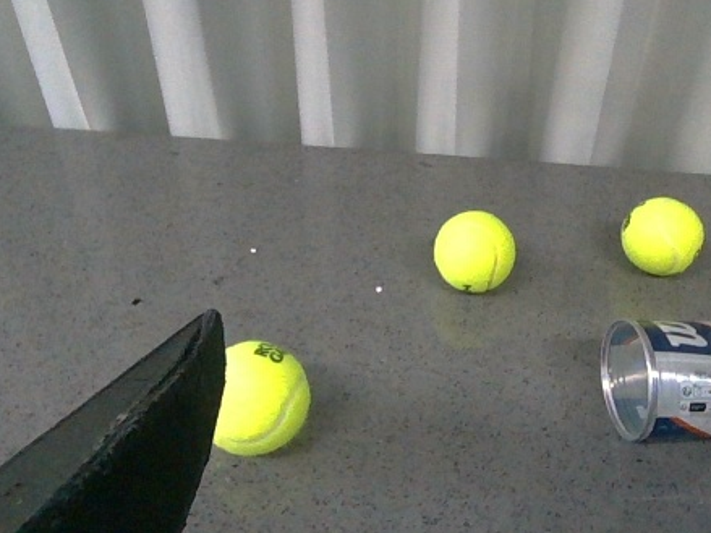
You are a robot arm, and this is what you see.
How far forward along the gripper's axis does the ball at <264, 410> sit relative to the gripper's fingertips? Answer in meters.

0.181 meters

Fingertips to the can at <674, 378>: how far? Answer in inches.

13.1 inches

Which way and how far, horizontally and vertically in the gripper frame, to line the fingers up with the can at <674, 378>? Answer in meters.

0.144 meters right and 0.218 meters down

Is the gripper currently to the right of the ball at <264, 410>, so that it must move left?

yes

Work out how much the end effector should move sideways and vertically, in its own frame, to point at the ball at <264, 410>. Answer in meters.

0.099 meters left and 0.216 meters down

